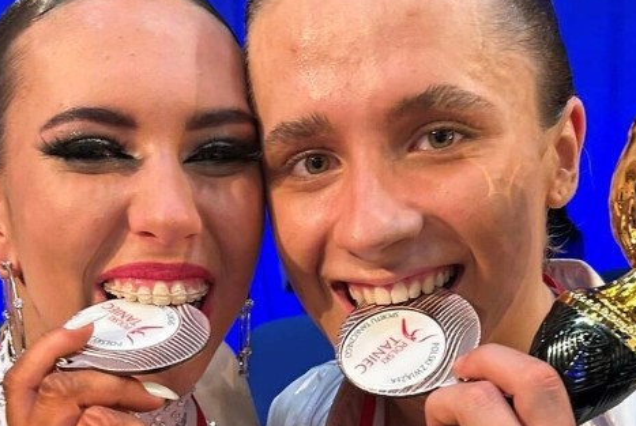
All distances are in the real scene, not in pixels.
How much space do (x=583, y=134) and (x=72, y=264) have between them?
2.19ft

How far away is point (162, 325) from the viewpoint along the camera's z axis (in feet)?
3.78

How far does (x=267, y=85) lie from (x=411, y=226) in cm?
26

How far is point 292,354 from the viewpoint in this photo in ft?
10.2

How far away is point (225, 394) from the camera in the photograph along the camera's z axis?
5.94 feet

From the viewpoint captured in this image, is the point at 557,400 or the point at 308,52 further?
the point at 308,52

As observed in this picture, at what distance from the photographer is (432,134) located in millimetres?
1216

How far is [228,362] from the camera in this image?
1.91 meters

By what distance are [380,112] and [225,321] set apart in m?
0.35

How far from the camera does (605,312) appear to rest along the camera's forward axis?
1.07m

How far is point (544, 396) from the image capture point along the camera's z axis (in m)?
0.94

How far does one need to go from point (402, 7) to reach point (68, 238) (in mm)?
468

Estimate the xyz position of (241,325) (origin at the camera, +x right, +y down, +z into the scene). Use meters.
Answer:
(-0.12, 0.18, 1.67)

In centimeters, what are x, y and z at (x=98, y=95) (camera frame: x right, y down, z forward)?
(-25, -14, 125)

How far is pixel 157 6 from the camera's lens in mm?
1338

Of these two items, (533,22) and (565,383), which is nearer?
(565,383)

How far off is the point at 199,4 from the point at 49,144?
277mm

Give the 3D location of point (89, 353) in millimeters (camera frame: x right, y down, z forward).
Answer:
(-227, 139, 1059)

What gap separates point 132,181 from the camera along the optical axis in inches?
49.6

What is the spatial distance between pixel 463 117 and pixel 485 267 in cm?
17

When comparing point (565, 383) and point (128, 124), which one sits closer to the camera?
point (565, 383)
